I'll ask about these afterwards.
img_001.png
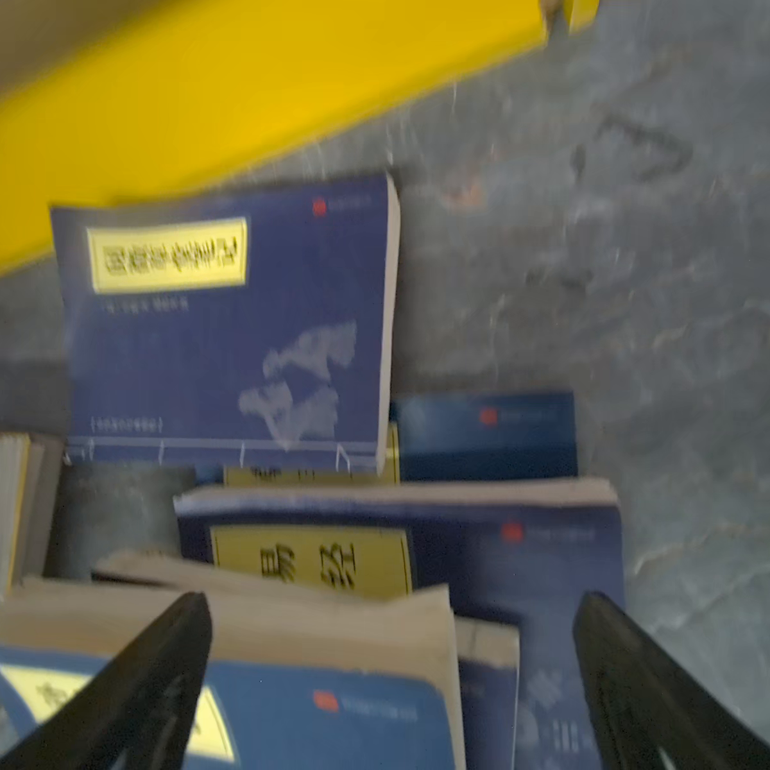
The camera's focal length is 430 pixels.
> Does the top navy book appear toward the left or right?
left
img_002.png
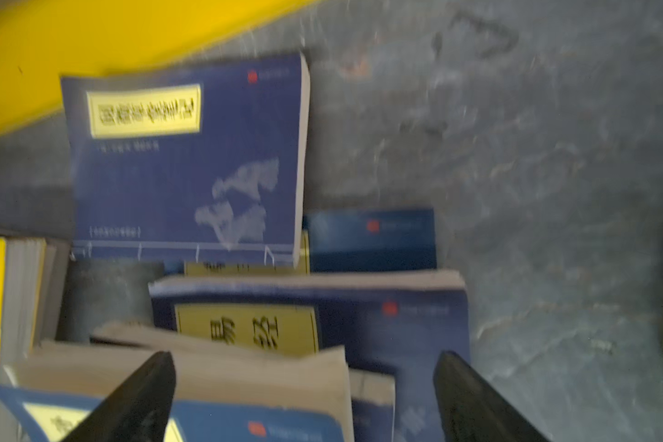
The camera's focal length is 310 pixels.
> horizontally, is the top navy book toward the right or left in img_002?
left
